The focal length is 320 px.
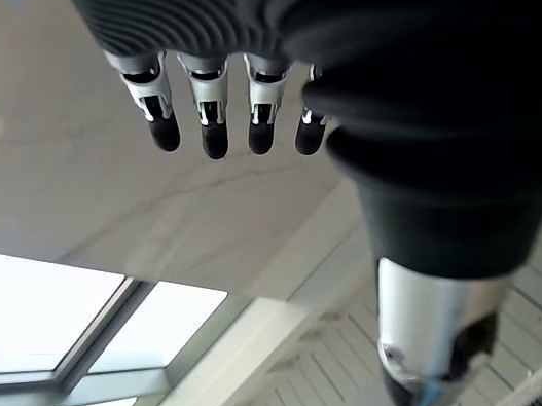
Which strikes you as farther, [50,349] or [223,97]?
[50,349]

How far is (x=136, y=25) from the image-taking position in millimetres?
79

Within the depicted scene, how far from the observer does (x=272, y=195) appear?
142.3cm

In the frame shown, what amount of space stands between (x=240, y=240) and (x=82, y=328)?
891 mm

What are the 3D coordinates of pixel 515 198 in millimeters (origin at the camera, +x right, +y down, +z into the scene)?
(35, -1, 48)

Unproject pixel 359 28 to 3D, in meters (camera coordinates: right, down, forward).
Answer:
(0.014, -0.028, 0.053)

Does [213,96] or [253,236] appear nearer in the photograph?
[213,96]

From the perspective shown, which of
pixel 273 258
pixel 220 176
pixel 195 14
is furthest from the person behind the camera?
pixel 273 258

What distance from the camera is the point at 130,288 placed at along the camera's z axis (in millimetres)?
1439

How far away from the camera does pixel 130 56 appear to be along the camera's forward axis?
0.095 meters

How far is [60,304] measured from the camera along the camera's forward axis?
4.417ft

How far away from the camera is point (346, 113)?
6.1 cm

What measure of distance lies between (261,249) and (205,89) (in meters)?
1.520

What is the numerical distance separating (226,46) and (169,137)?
0.261 feet

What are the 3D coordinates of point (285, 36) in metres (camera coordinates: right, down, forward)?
(0.003, -0.033, 0.066)

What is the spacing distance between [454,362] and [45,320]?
5.676 feet

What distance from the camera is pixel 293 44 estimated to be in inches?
2.57

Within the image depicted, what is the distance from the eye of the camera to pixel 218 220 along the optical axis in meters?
1.353

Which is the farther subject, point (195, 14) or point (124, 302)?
point (124, 302)

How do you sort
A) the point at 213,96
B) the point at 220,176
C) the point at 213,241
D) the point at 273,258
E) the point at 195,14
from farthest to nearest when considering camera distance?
the point at 273,258
the point at 213,241
the point at 220,176
the point at 213,96
the point at 195,14

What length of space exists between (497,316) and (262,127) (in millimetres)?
134

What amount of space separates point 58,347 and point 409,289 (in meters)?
1.941

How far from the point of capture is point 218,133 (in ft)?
0.570
